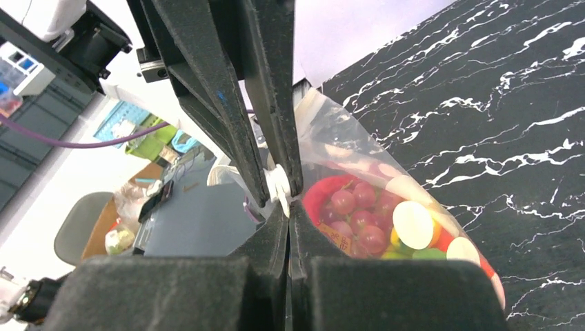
Operator: Say how much deeper point (8,172) sits than point (110,163).
Robot: about 1.0 ft
Operator: Check whether the distance from the camera to point (488,85) exceeds 0.79 ft.
Robot: yes
Operator: What's the camera depth reading for point (71,65)?
Robot: about 1.2 ft
Operator: For this image, is the camera closer to point (23,174) or not, when compared with point (365,21)?
Robot: no
Operator: How much distance separates the camera from point (70,165)?
Robot: about 6.3 ft
Operator: What's the straight distance from point (365,21) over to point (8,172)?
Robot: about 7.5 ft
